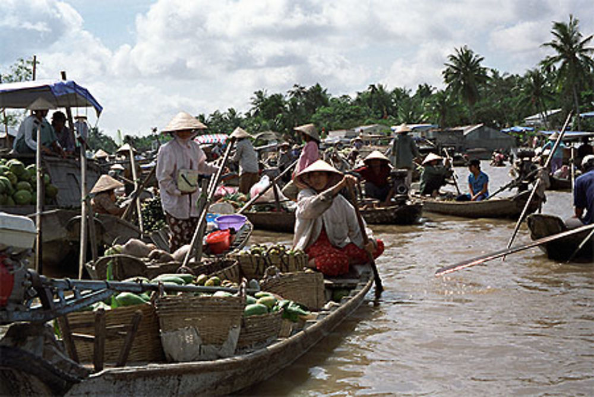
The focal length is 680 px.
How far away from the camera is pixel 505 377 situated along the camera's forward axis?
13.6 feet

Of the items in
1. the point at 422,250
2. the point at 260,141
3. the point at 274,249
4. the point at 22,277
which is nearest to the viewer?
the point at 22,277

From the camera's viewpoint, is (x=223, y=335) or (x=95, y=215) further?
(x=95, y=215)

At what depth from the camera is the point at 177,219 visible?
6.12 meters

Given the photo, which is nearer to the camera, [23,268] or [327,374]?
[23,268]

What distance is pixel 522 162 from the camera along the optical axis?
13.6 metres

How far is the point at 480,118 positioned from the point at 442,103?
462 cm

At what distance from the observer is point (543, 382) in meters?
4.08

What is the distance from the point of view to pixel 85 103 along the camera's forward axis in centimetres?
769

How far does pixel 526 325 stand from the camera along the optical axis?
532cm

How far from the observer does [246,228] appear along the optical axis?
775cm

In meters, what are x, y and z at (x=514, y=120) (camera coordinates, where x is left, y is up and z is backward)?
(-18.90, 6.78, -59.62)

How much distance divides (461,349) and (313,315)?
3.47ft

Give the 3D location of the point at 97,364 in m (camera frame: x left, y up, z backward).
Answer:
(0.87, -0.72, -2.98)

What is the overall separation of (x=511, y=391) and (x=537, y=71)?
51145 mm

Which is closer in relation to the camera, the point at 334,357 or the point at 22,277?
the point at 22,277

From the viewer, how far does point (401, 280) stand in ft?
24.0

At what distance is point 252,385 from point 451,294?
3.31m

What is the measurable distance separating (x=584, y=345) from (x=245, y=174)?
341 inches

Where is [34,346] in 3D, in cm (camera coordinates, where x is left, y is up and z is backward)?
(102, -57, -267)

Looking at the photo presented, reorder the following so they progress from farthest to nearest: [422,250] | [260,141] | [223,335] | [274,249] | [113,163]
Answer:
[260,141], [113,163], [422,250], [274,249], [223,335]

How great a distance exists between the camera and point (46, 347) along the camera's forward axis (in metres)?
2.73

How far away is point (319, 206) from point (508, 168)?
1168 inches
